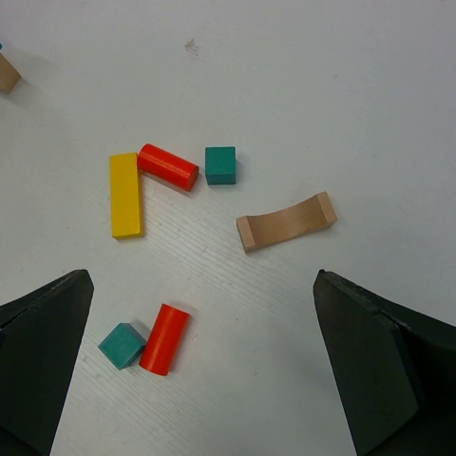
(1) If I nudge the teal cube @ (123, 344) horizontally to increase its separation from the gripper, does it move right or left?
Solution: Left
(2) If you push the teal cube @ (123, 344) sideways from its right side, as seen from the camera, does it move toward the gripper or away from the gripper?
Solution: Away from the gripper
(3) If the photo is cropped starting at the lower edge, would the teal cube @ (123, 344) be removed before the yellow block @ (125, 190)?
Solution: Yes
